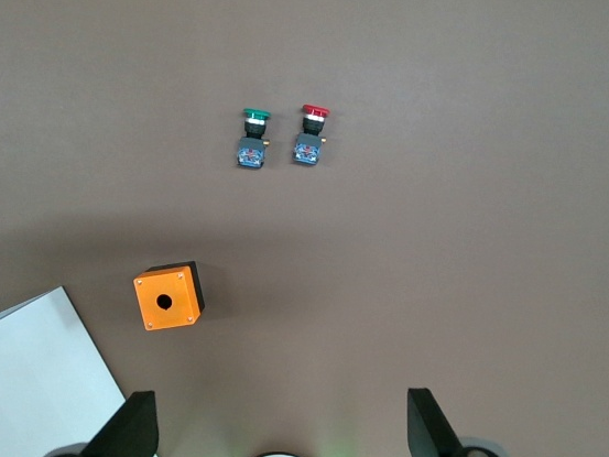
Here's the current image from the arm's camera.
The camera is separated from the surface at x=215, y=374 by 27 inches.
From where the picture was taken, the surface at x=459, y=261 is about 25 inches away.
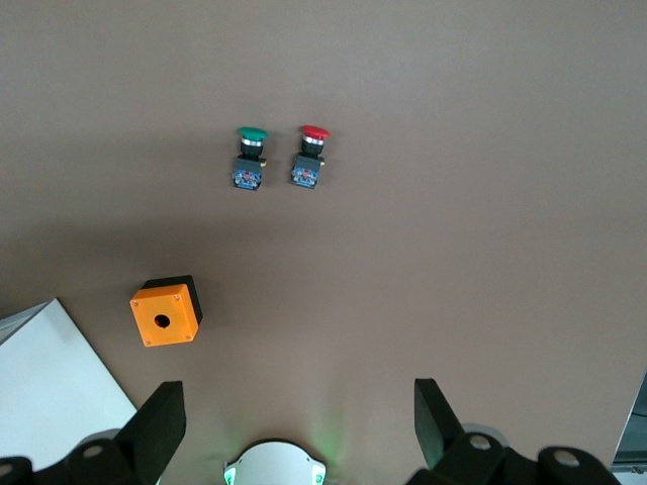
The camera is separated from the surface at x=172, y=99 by 20 inches.
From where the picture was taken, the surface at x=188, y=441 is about 28 inches away.
